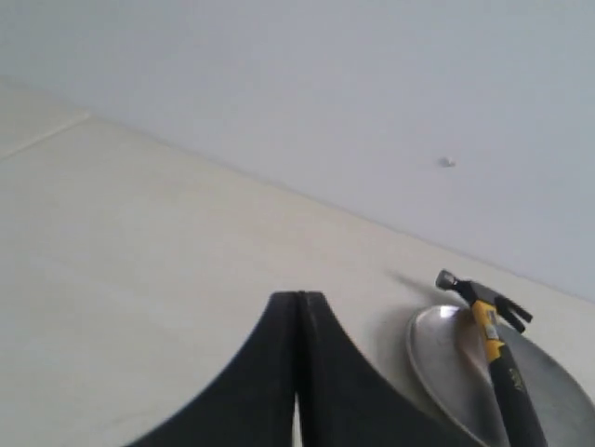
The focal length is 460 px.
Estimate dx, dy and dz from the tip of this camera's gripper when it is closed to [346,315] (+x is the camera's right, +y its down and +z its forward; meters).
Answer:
(0.051, 0.085, 0.356)

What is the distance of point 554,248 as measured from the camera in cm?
66.2

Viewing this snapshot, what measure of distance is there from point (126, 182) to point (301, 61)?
0.27 metres

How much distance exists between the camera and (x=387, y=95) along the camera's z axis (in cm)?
60.6

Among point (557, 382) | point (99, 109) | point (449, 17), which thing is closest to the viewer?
point (557, 382)

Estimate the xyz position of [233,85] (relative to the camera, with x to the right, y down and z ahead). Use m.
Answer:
(-0.086, -0.163, 0.638)

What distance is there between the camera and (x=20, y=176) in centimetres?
50.6

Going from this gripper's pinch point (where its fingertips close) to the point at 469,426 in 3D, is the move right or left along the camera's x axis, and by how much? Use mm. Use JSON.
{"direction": "right", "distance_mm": 147}

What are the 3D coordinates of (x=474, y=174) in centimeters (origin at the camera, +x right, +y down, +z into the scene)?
(24.6, -3.9, 63.3)

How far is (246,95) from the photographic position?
2.102 feet

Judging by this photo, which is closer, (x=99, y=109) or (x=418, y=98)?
(x=418, y=98)

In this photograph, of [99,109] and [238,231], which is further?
[99,109]

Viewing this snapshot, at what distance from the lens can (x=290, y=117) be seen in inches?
25.34

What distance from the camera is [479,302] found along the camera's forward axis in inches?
20.38

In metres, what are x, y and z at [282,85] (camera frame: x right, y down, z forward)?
(-0.019, -0.160, 0.625)

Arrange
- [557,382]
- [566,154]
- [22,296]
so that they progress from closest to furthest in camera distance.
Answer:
[22,296] < [557,382] < [566,154]

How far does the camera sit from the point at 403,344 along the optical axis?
46.3 cm

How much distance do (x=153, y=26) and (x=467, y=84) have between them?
41.9 centimetres

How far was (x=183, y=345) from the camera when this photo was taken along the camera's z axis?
0.38 metres

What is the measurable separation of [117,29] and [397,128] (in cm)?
40.6

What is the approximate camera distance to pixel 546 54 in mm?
551

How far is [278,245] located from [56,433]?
0.31m

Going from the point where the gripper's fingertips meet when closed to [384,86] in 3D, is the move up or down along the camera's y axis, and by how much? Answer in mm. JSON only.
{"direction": "up", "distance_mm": 184}

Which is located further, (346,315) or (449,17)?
(449,17)

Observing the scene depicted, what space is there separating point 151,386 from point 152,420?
2.7 centimetres

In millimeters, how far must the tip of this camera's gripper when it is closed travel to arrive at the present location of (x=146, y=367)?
270

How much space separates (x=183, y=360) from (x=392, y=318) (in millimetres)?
236
